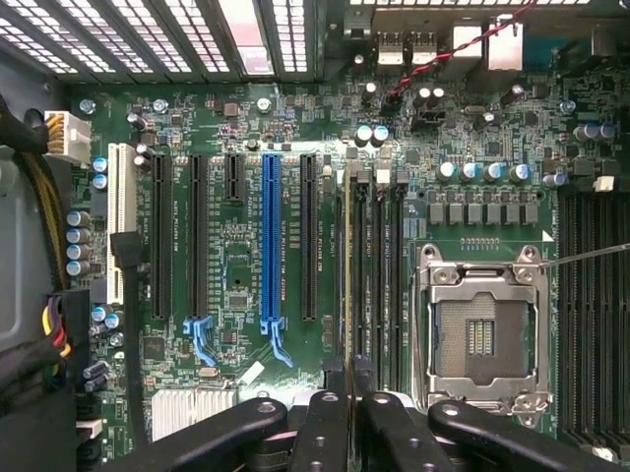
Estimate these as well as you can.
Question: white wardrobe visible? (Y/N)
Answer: N.

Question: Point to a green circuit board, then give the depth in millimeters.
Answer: 236,255, 219 mm

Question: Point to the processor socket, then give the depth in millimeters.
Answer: 482,330, 216 mm

